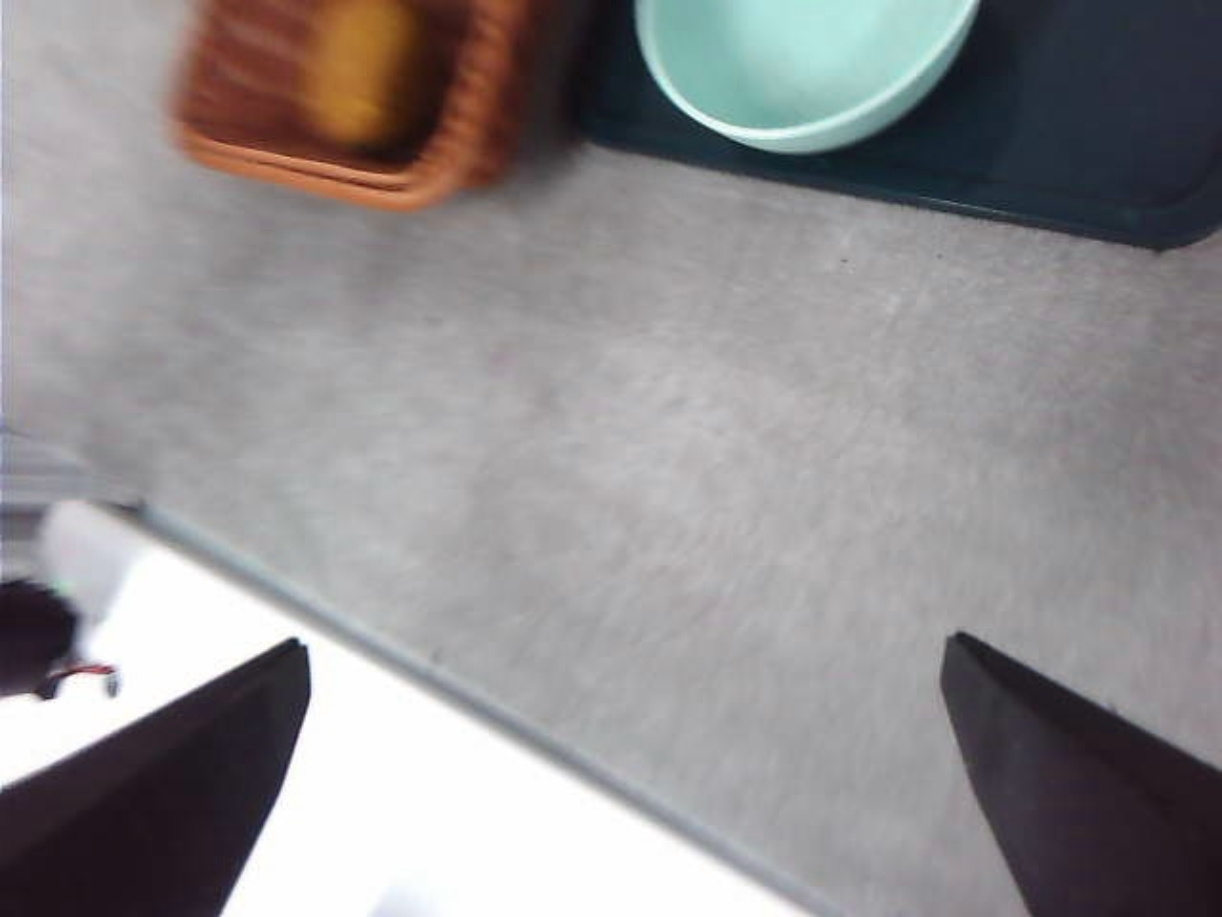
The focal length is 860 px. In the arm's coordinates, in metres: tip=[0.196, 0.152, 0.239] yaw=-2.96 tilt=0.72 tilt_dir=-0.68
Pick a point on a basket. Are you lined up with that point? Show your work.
Basket: pixel (461, 134)
Spot straight below the gripper: (921, 619)
Offset right in the picture ≈ -0.157 m
Offset up in the picture ≈ 0.188 m
Picture right, in the arm's axes = (cos(yaw), sin(yaw)) = (cos(-2.96), sin(-2.96)) = (-0.984, -0.181)
Picture up, in the arm's axes = (-sin(yaw), cos(yaw)) = (0.181, -0.984)
Move = offset right × picture right + offset up × picture up = -0.157 × (-0.984, -0.181) + 0.188 × (0.181, -0.984) = (0.189, -0.157) m
Goal = tip + move = (0.196, 0.152) + (0.189, -0.157) = (0.385, -0.005) m
Length of the move = √(0.189² + (-0.157)²) = 0.246 m
Lined up (within 0.02 m)? 0.246 ≥ 0.02, so no
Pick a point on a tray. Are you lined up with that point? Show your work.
Tray: pixel (1108, 134)
Spot straight below the gripper: (921, 619)
Offset right in the picture ≈ 0.068 m
Offset up in the picture ≈ 0.162 m
Picture right, in the arm's axes = (cos(yaw), sin(yaw)) = (cos(-2.96), sin(-2.96)) = (-0.984, -0.181)
Picture up, in the arm's axes = (-sin(yaw), cos(yaw)) = (0.181, -0.984)
Move = offset right × picture right + offset up × picture up = 0.068 × (-0.984, -0.181) + 0.162 × (0.181, -0.984) = (-0.038, -0.172) m
Goal = tip + move = (0.196, 0.152) + (-0.038, -0.172) = (0.158, -0.020) m
Length of the move = √((-0.038)² + (-0.172)²) = 0.176 m
Lined up (within 0.02 m)? 0.176 ≥ 0.02, so no
